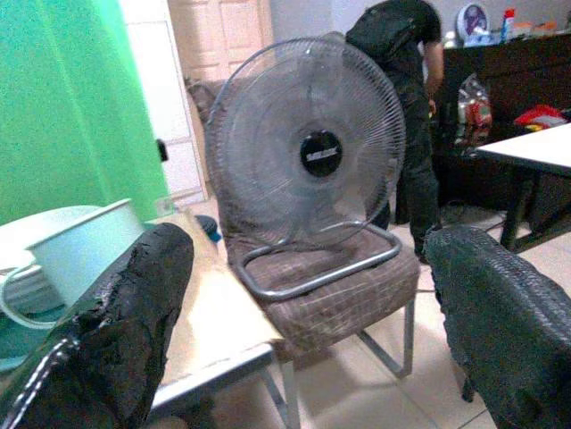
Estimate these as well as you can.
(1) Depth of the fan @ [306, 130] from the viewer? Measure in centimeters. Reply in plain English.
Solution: In this image, the depth of the fan @ [306, 130] is roughly 69.7 centimeters.
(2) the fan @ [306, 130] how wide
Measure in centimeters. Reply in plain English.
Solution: In reality, the fan @ [306, 130] is 41.1 centimeters wide.
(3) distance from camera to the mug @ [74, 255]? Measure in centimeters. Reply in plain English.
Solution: The depth of the mug @ [74, 255] is 25.5 centimeters.
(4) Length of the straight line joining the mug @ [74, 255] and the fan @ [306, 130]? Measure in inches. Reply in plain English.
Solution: The direct distance between the mug @ [74, 255] and the fan @ [306, 130] works out to 20.2 inches.
